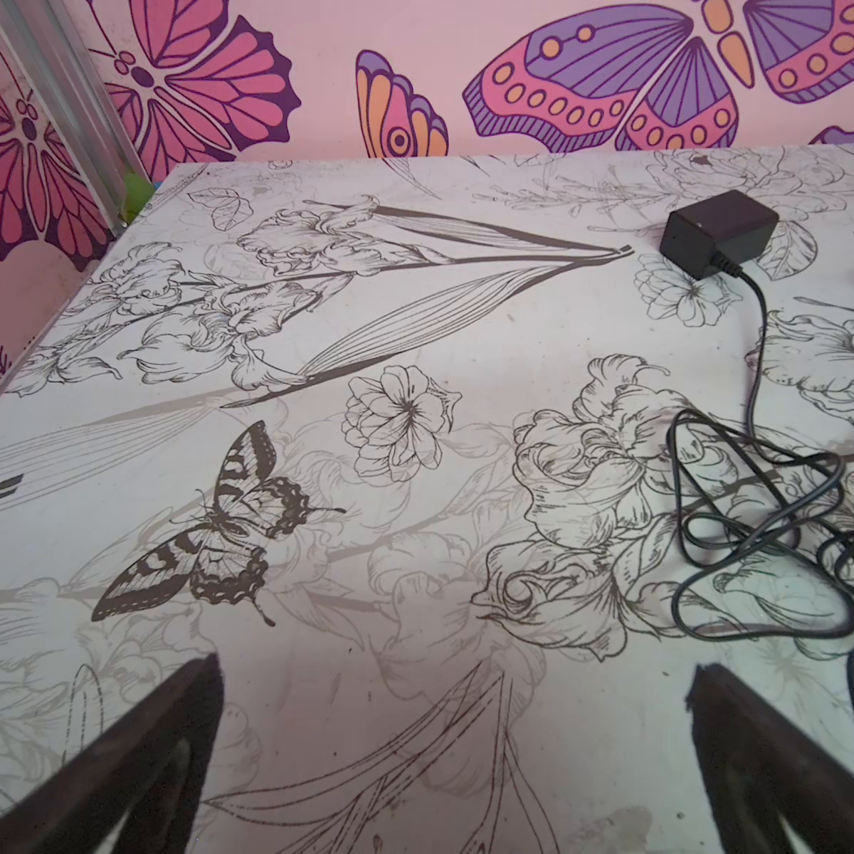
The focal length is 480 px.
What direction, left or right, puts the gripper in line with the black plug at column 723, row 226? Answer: right
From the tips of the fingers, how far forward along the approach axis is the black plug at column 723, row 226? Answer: Around 21.4 cm to go.
